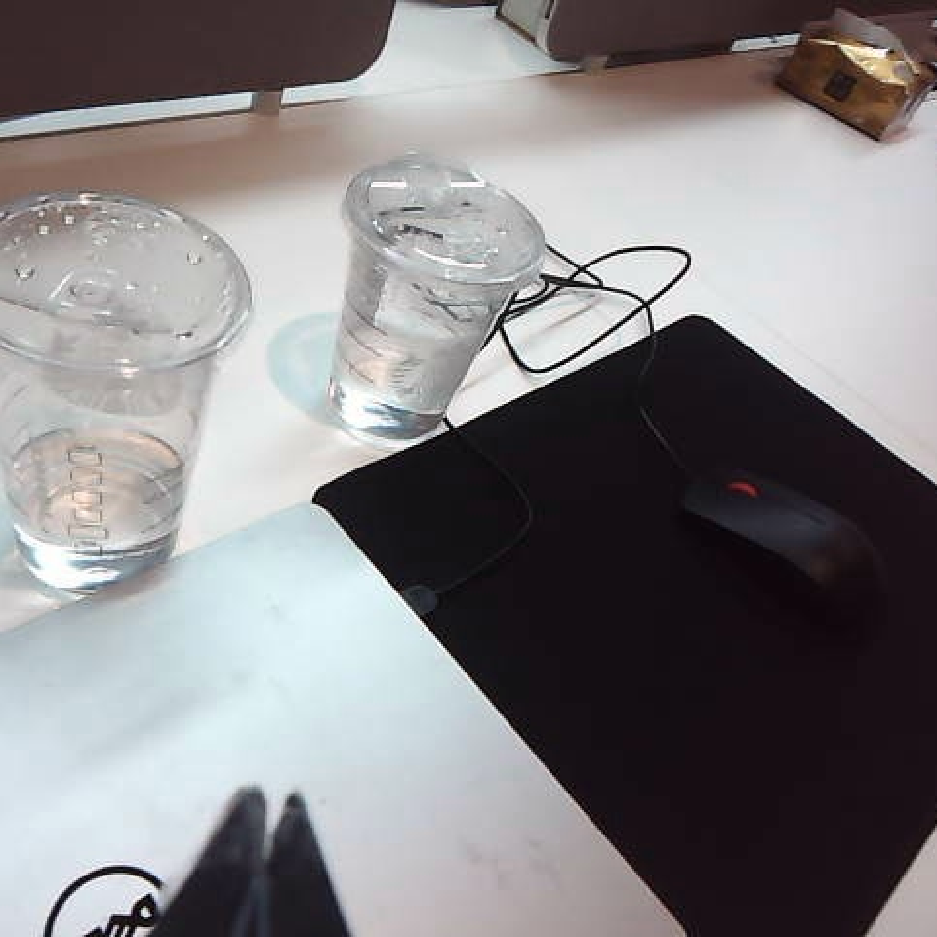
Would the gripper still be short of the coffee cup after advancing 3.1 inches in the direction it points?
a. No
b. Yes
b
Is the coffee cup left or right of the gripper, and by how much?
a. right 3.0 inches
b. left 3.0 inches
b
